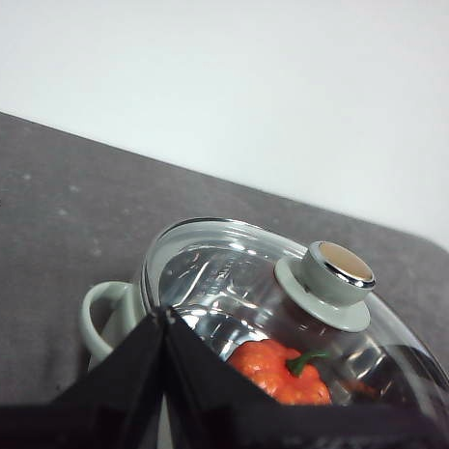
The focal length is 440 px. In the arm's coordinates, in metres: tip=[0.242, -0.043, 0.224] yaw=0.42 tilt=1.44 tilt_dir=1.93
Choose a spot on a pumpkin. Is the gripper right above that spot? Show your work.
Pumpkin: at (278, 371)
Spot straight below the gripper: below the picture
Offset right in the picture ≈ 0.134 m
Offset up in the picture ≈ 0.126 m
Picture right, in the arm's axes = (cos(yaw), sin(yaw)) = (cos(0.42), sin(0.42)) = (0.913, 0.408)
Picture up, in the arm's axes = (-sin(yaw), cos(yaw)) = (-0.408, 0.913)
Move = offset right × picture right + offset up × picture up = 0.134 × (0.913, 0.408) + 0.126 × (-0.408, 0.913) = (0.071, 0.170) m
Target = tip + move = (0.242, -0.043) + (0.071, 0.170) = (0.313, 0.127) m
Distance to move = √(0.071² + 0.170²) = 0.184 m
Lined up (within 0.02 m)? 0.184 ≥ 0.02, so no
